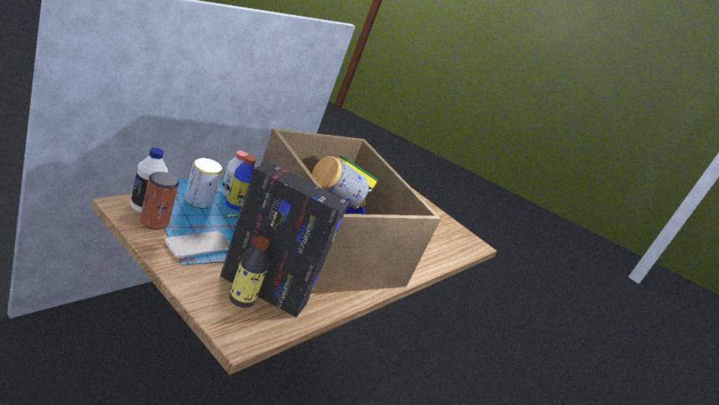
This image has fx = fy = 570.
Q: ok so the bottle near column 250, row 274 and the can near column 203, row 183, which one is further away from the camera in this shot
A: The can.
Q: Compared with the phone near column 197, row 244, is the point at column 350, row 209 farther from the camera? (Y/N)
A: Y.
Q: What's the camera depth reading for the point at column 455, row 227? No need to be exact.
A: 1.9 meters.
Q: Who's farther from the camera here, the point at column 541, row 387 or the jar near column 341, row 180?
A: The point at column 541, row 387.
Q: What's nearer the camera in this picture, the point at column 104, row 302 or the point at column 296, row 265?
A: The point at column 296, row 265.
